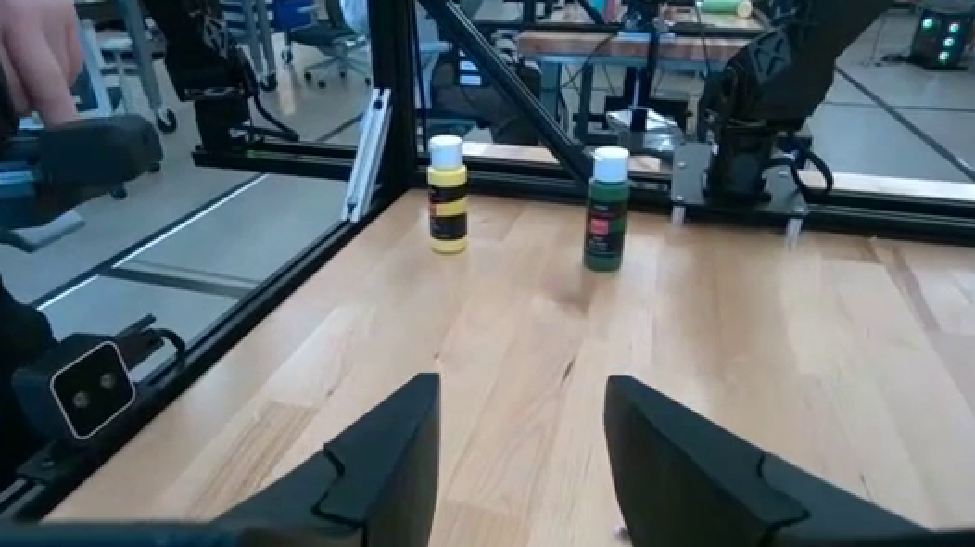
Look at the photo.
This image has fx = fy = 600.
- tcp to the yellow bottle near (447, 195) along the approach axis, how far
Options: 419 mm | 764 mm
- 419 mm
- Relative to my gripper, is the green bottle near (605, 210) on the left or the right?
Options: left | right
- right
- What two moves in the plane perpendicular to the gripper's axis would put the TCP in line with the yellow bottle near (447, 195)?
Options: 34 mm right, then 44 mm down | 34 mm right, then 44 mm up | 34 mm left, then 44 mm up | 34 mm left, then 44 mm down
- 34 mm left, then 44 mm down
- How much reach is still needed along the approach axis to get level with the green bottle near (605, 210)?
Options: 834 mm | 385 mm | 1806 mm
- 385 mm
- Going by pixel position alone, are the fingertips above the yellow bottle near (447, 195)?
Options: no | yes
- no
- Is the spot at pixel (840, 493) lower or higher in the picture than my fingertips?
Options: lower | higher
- lower
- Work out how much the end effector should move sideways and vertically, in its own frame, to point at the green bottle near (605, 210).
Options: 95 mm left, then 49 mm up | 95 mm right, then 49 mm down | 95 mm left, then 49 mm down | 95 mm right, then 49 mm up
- 95 mm right, then 49 mm down
